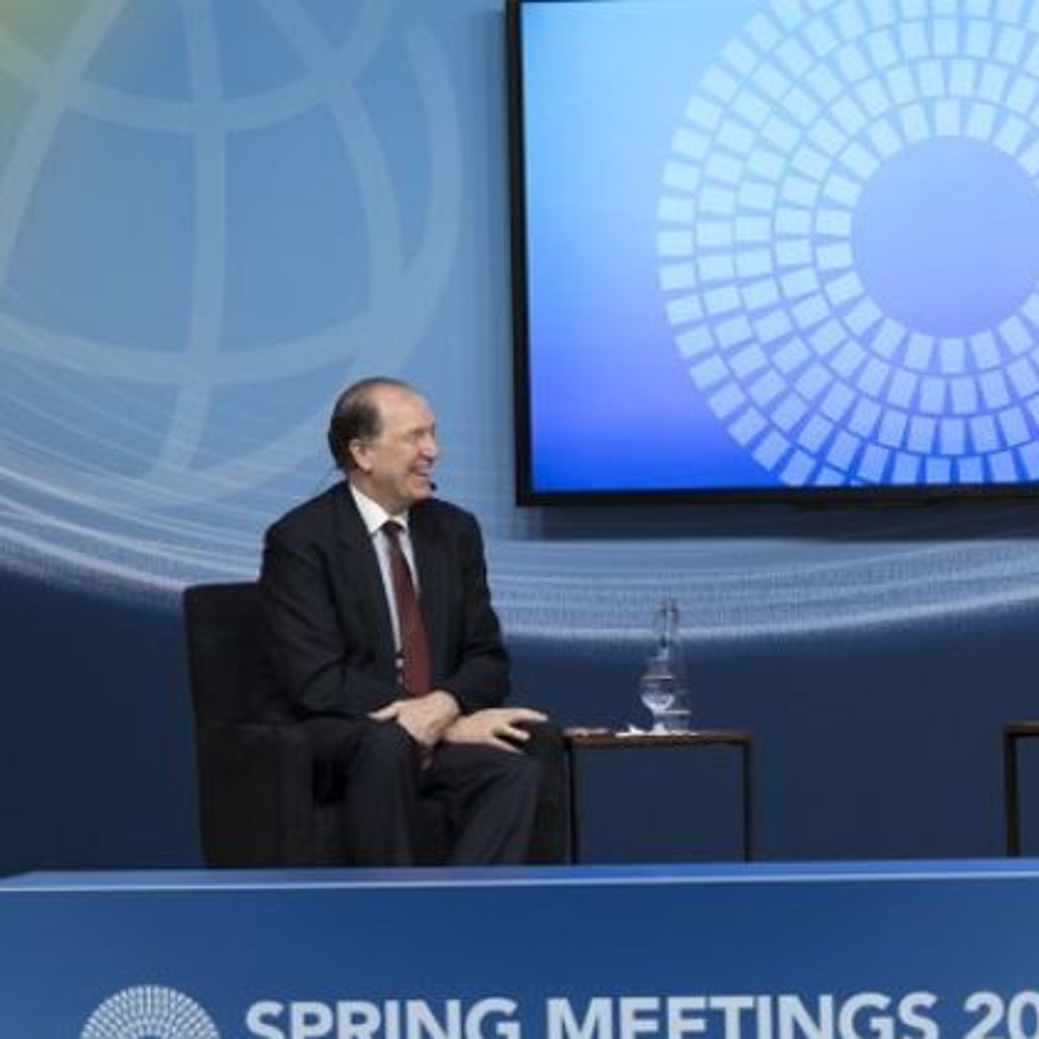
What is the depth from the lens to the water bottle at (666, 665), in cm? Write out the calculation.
Edge pixels: (664, 599), (681, 731)
Real size across the line of sight ~ 27.9 cm
Size in the image = sqrt((681 - 664)**2 + (731 - 599)**2) = 133 px
Focal length ~ 5880 px
Depth = focal length * real size / size in the image = 5880 * 27.9 / 133 = 1233.5 cm
